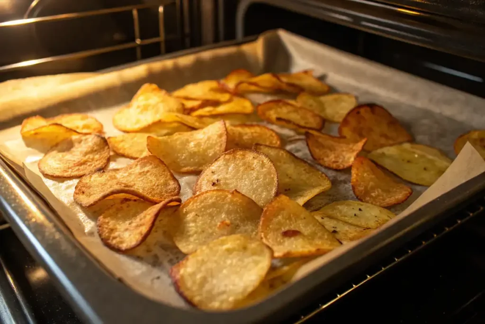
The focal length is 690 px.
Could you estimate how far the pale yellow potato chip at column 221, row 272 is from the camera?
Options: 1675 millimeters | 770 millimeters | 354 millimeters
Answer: 354 millimeters
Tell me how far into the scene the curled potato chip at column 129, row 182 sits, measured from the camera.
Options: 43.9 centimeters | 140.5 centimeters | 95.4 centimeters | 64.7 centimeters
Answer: 43.9 centimeters
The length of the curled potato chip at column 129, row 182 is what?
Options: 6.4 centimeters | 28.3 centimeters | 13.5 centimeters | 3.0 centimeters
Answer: 6.4 centimeters
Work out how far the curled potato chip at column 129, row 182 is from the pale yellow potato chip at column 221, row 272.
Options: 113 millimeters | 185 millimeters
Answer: 113 millimeters
